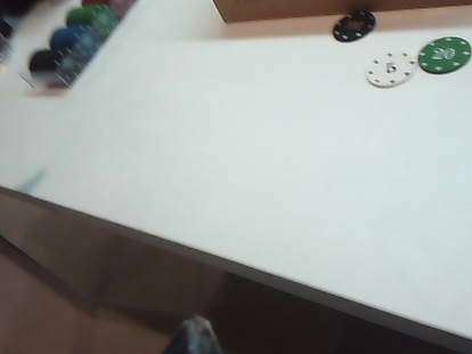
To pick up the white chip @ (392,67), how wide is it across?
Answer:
Approximately 3.7 cm.
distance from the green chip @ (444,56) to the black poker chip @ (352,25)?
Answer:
Approximately 9.8 cm.
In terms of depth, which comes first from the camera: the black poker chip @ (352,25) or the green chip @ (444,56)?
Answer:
The green chip.
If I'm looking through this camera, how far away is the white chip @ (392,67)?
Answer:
Approximately 41.0 cm.
